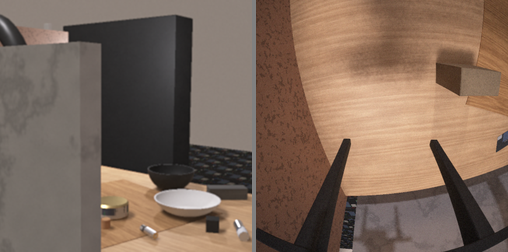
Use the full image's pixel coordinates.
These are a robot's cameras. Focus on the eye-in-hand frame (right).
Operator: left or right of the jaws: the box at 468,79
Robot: right
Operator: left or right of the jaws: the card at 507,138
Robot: right
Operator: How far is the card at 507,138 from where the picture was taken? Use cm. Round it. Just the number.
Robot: 25
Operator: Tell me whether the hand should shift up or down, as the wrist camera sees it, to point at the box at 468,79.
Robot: up
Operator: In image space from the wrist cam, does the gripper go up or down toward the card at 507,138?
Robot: down
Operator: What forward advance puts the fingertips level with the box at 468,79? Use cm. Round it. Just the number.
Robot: 4
